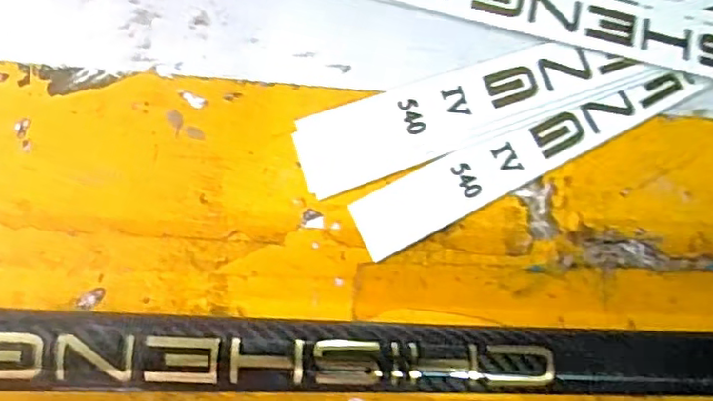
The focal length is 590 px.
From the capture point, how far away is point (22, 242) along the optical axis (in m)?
0.17

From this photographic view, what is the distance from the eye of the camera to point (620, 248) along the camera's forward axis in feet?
0.65

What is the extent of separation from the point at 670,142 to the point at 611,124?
22mm

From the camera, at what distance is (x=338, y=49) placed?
0.19 meters

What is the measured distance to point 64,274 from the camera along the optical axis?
0.560 ft

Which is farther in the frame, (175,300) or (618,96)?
(618,96)

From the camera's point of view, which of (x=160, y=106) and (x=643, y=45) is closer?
(x=160, y=106)

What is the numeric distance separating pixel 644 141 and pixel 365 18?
0.338ft

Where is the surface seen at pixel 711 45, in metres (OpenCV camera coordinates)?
(0.123, -0.054, 0.210)

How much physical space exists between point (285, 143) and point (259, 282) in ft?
0.14

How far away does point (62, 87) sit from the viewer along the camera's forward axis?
179 mm

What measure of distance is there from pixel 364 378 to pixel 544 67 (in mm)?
123

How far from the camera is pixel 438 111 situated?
0.19 metres

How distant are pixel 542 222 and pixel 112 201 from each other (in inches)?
5.33

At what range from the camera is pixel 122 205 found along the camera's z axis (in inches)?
6.93

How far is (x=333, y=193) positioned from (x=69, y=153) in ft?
0.27

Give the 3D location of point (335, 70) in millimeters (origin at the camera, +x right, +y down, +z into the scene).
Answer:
(-7, -42, 193)

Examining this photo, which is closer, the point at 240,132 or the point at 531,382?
the point at 531,382

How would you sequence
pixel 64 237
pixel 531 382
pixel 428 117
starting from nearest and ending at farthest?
pixel 531 382 < pixel 64 237 < pixel 428 117

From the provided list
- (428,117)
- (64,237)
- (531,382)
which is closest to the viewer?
(531,382)

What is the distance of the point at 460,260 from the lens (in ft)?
0.62

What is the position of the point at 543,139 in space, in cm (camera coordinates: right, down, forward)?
(6.2, -2.0, 19.9)

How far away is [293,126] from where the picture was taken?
0.19 m
